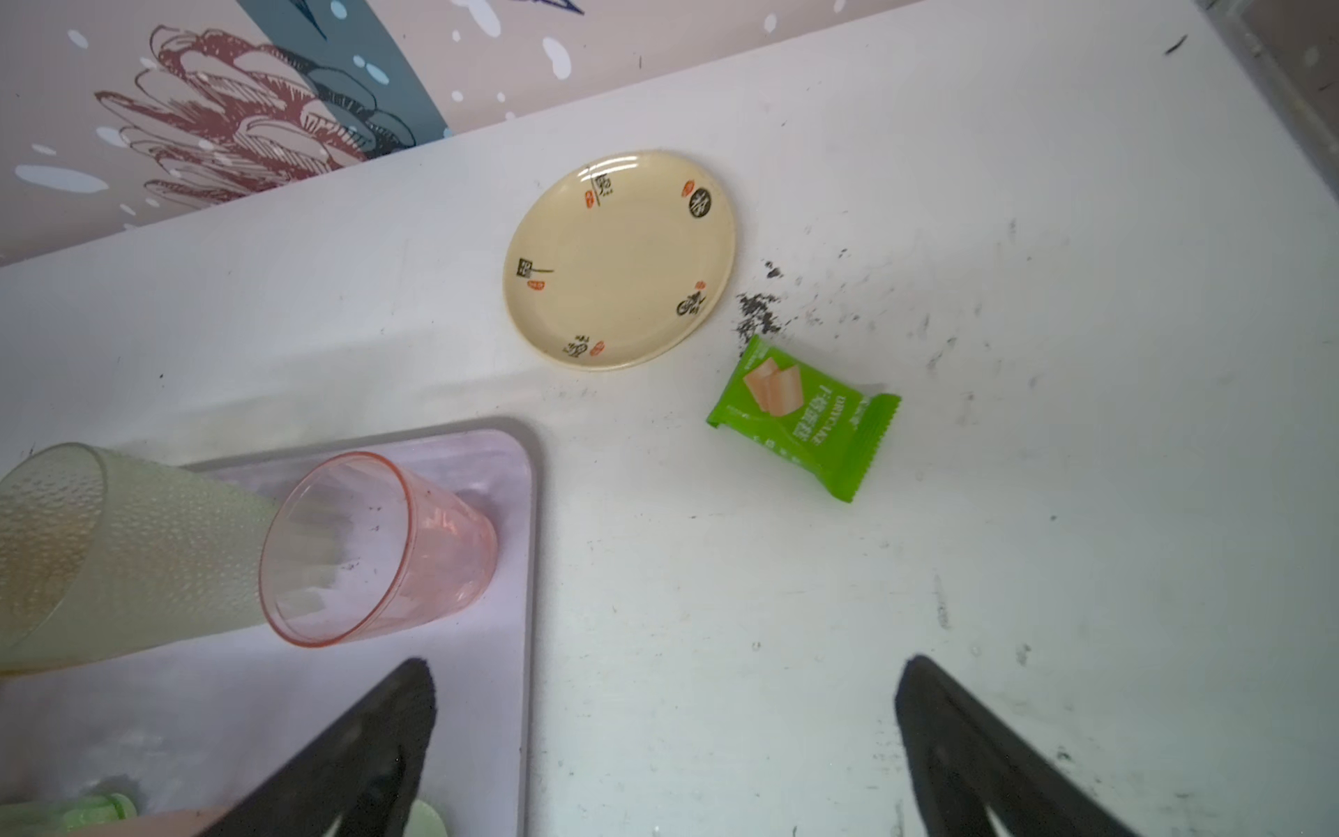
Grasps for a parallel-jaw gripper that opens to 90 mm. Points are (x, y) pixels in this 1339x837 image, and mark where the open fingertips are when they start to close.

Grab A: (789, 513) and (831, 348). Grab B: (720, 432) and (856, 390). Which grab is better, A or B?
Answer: A

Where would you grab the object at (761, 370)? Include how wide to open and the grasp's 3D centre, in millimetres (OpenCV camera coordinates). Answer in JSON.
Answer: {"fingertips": [[766, 475], [826, 363]], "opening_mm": 65, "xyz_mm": [67, 4, 245]}

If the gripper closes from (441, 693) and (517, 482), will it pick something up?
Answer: No

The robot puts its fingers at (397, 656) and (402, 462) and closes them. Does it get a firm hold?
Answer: Yes

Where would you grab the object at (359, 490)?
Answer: [[373, 660], [429, 458]]

